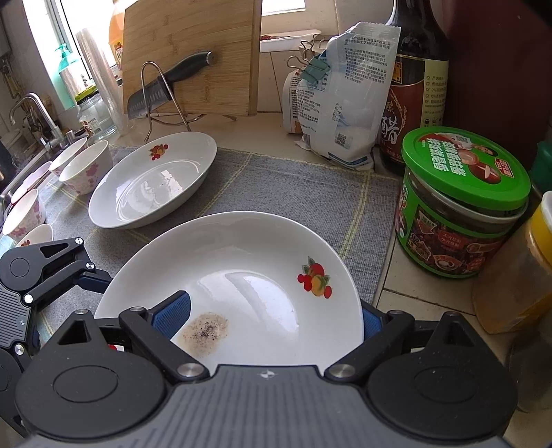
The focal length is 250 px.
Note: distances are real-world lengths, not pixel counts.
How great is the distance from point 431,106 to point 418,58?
4.5 centimetres

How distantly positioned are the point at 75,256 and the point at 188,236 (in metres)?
0.10

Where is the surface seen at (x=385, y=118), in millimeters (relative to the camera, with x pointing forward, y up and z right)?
(206, 110, 111)

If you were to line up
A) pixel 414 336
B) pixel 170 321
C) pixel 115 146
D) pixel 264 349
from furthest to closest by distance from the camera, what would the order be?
pixel 115 146
pixel 264 349
pixel 170 321
pixel 414 336

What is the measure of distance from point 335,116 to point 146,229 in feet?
0.74

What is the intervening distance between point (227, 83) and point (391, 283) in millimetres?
278

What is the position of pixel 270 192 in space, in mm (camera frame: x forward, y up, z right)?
(252, 42, 3)

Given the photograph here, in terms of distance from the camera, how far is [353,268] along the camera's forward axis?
181 mm

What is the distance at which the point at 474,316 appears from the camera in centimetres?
13.4

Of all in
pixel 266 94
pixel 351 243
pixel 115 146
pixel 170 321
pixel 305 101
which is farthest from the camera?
pixel 115 146

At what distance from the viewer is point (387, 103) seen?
0.19 metres

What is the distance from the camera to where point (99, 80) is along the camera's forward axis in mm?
395

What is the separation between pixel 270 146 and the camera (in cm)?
31.5

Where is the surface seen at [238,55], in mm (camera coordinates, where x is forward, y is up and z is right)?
(243, 208, -35)

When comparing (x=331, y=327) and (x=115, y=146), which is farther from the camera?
(x=115, y=146)

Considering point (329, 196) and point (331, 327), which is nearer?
point (331, 327)

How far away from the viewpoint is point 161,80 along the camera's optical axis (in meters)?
0.31

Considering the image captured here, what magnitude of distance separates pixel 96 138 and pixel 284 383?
0.72 meters

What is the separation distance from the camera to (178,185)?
285 mm

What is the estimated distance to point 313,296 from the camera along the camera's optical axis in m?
0.14

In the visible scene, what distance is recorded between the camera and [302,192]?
24.6 centimetres

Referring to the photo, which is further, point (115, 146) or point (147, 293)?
point (115, 146)

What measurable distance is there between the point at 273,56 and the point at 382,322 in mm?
366
